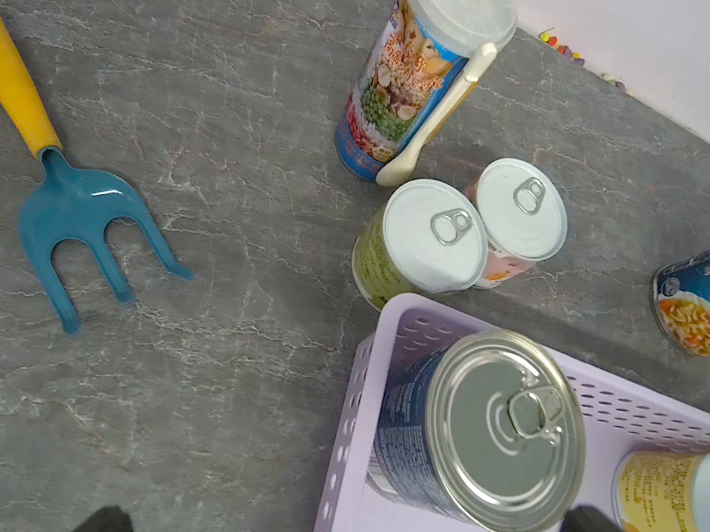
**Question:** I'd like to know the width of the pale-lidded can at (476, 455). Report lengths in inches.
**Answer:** 3.8in

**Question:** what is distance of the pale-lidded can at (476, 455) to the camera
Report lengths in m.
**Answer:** 0.196m

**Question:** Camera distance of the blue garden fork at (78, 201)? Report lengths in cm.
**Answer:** 27.8cm

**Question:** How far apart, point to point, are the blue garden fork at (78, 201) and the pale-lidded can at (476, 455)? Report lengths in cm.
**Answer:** 26.4cm

